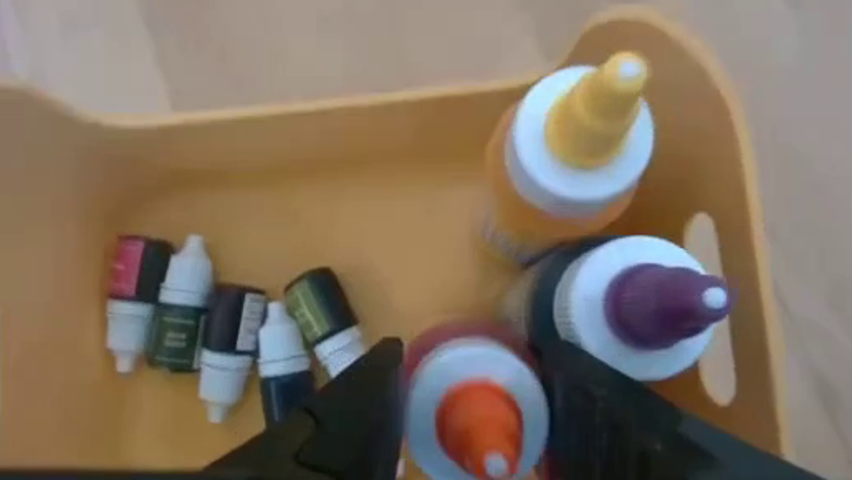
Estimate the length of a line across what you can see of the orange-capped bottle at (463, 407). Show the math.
Actual size: about 2.3 cm
Opposite edges: (406, 409), (547, 406)
Size in pixels = sqrt((547 - 406)^2 + (409 - 406)^2) = 141 px
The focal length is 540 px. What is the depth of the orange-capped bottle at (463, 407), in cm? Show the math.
Depth = focal length * actual size / size in pixels = 540 * 2.3 / 141 = 8.8 cm
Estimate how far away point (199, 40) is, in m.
0.20
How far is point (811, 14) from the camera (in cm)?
19.2
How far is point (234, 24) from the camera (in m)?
0.20
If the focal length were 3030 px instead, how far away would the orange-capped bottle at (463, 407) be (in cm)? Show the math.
Depth = focal length * actual size / size in pixels = 3030 * 2.3 / 141 = 49.4 cm
